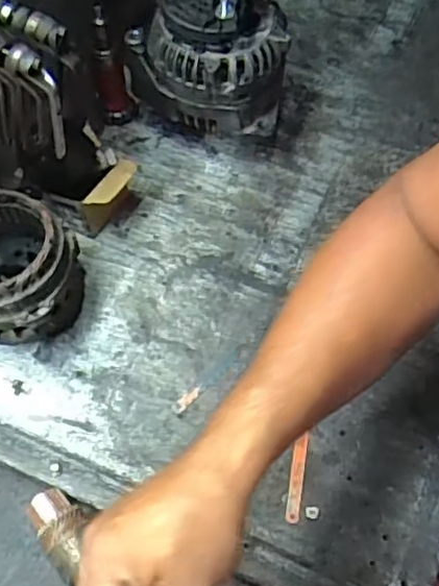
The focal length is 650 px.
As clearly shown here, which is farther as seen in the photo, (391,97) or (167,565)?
(391,97)

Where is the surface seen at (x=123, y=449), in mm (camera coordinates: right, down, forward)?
(-92, 152, 625)

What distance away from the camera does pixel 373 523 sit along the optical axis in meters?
0.586

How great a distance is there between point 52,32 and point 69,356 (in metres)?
0.313

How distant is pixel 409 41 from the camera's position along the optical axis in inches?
35.47

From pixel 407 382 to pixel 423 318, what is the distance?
0.757ft

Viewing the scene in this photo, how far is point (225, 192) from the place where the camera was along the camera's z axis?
78.6cm

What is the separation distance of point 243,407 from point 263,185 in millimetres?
439

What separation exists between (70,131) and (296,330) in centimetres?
37.5

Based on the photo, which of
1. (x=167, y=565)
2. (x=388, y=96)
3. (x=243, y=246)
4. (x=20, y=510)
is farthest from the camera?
(x=388, y=96)

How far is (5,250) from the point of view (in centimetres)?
69.4

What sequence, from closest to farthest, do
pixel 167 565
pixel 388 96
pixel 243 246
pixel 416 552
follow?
pixel 167 565, pixel 416 552, pixel 243 246, pixel 388 96

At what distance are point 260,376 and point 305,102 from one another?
55.1cm

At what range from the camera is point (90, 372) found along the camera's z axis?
0.668 metres

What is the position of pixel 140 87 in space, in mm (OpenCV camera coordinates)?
(-95, -248, 787)

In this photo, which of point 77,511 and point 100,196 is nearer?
point 77,511

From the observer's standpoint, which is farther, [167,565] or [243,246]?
[243,246]

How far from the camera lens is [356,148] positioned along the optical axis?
2.663 feet

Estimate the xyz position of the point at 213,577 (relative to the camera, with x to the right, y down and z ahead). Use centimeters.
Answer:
(-0.3, 15.9, 36.0)

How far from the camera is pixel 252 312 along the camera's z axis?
0.698m

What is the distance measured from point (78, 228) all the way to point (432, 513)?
0.479m

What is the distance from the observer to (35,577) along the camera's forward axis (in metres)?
0.600

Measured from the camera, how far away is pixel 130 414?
644mm
